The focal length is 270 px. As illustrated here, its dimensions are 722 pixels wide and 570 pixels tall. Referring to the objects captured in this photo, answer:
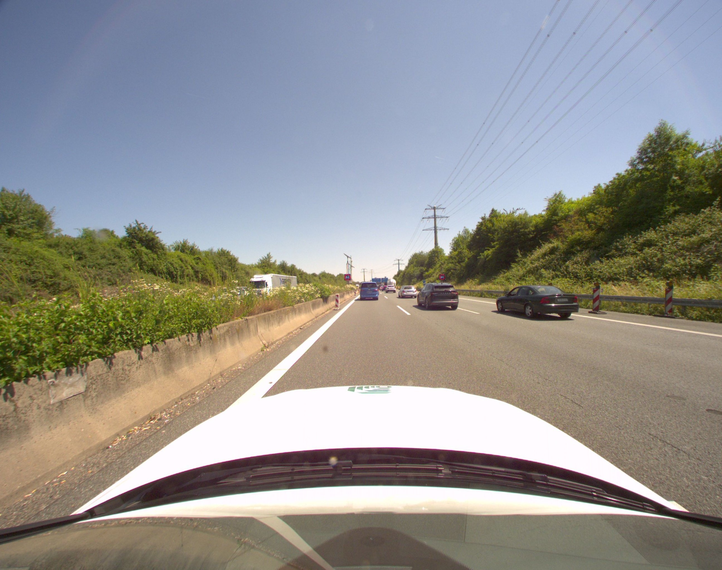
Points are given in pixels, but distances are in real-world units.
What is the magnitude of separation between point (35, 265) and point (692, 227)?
151ft

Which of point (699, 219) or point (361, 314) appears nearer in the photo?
point (361, 314)

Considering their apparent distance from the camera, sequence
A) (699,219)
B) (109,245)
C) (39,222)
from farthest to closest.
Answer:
(109,245) > (39,222) > (699,219)

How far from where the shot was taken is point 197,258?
147ft

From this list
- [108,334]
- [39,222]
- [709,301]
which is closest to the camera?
[108,334]

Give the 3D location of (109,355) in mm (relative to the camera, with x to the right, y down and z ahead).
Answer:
(-2767, 765, 2909)

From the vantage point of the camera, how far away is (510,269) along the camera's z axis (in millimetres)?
38582

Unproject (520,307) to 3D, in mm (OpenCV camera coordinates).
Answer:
(7043, 1061, 12306)

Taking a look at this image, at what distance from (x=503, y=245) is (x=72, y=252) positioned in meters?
49.0

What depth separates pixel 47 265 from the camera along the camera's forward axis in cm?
2169

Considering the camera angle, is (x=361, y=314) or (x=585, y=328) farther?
(x=361, y=314)

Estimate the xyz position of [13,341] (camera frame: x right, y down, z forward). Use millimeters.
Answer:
(-2911, 472, 2231)

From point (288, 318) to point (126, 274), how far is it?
31516 millimetres

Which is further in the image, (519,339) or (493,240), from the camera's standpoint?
(493,240)

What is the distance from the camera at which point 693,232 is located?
1621 centimetres

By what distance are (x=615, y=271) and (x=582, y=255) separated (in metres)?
5.00

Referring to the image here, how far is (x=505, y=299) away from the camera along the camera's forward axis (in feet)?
45.2

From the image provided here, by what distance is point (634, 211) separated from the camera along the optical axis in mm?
22224

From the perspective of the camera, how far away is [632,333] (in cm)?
789

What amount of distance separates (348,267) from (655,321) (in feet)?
135

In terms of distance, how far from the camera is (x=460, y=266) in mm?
51148

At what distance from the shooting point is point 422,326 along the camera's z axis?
9804 millimetres

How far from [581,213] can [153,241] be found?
51.1 meters
